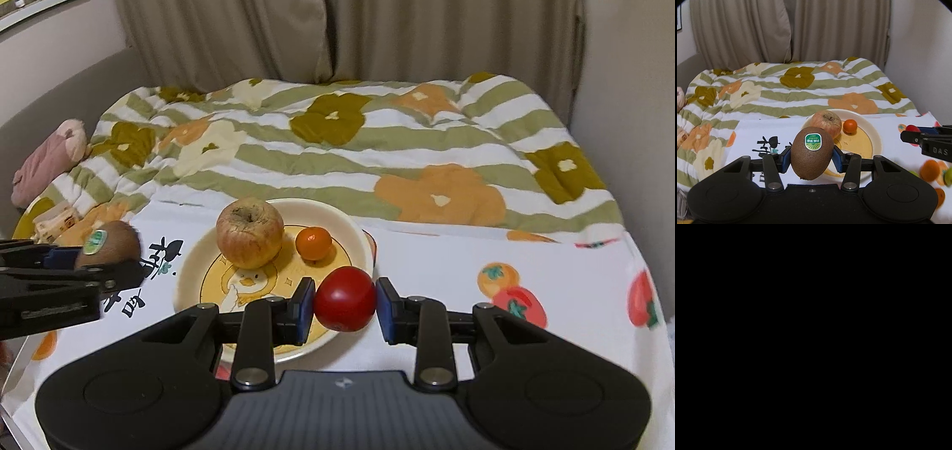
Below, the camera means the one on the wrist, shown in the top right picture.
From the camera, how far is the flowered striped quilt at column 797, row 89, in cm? Its depth is about 81 centimeters.
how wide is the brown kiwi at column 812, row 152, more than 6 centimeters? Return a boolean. False
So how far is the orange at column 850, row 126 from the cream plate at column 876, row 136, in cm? Looks like 7 centimeters.
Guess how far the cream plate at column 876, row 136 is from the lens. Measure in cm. Approximately 28 centimeters.
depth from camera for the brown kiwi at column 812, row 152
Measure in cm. The brown kiwi at column 812, row 152 sits about 12 centimeters away.
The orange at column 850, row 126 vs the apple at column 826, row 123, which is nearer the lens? Pretty sure it's the apple.
